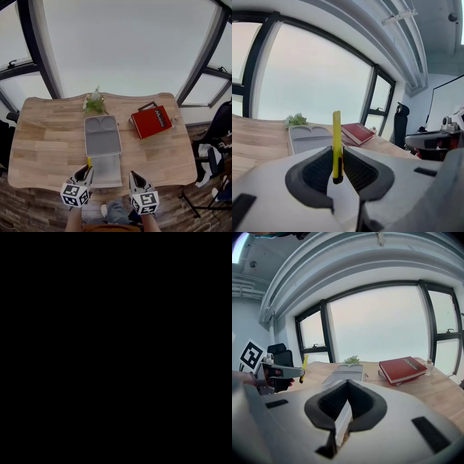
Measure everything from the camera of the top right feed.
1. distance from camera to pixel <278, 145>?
0.274 meters
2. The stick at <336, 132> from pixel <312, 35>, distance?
1.130 meters
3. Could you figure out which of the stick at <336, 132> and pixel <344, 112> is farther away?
pixel <344, 112>
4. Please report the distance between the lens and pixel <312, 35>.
0.616 meters
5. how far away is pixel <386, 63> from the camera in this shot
1.155 meters
